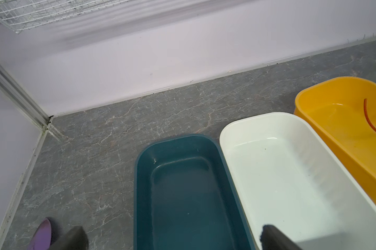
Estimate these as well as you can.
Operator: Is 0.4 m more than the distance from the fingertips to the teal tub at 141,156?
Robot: yep
